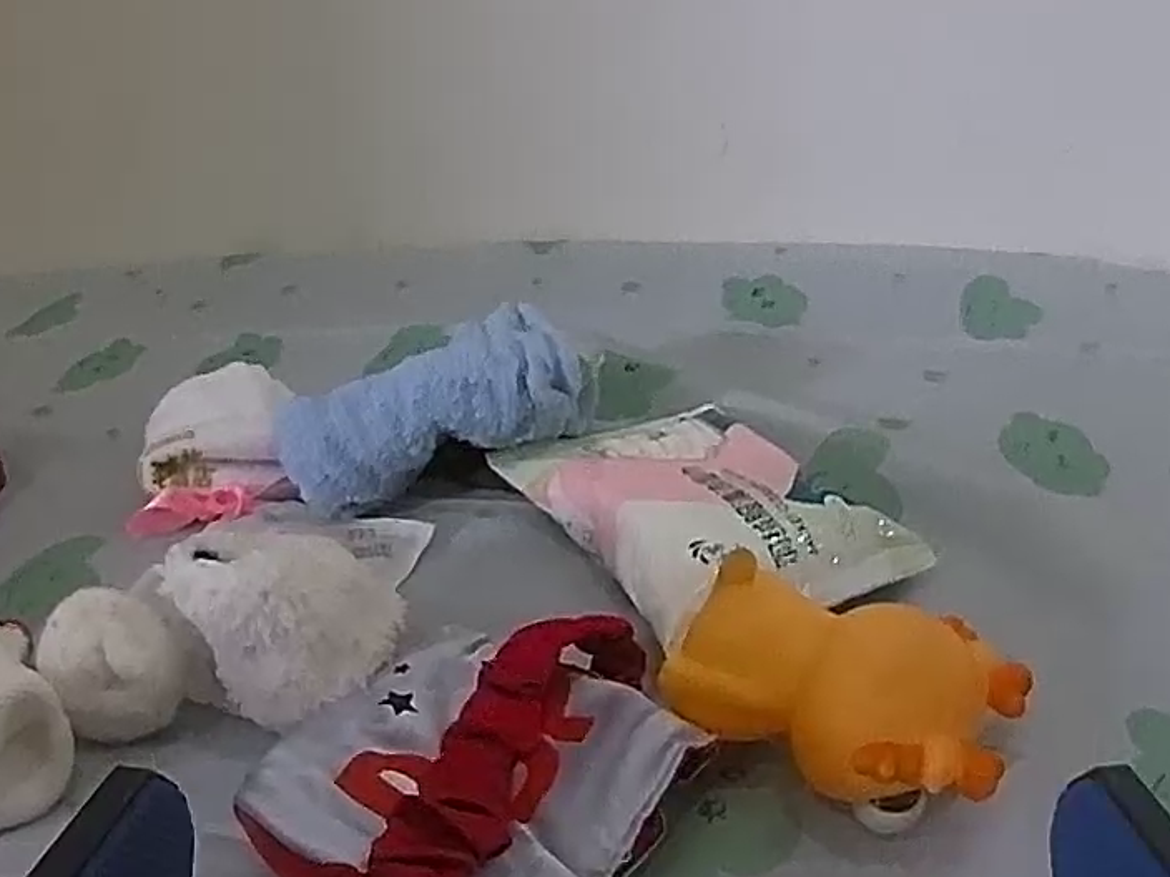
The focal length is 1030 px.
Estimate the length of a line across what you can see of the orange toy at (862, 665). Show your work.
Actual size ≈ 4.5 cm
Edges: (802, 772), (898, 603)
Size in the image = √((898 - 802)² + (772 - 603)²) = 194 px
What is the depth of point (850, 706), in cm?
21.4
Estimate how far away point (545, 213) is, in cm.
62.0
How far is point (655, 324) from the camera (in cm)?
51.0
